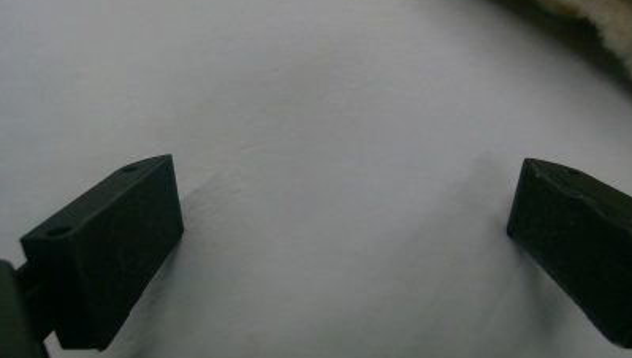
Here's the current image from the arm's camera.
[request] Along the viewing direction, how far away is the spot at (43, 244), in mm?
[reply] 55
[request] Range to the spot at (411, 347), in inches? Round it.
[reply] 3
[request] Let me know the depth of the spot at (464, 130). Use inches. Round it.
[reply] 4
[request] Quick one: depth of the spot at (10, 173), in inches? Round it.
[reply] 4
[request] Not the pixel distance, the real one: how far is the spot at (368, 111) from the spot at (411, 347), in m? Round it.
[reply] 0.07
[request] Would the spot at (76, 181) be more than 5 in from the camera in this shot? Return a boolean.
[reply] False
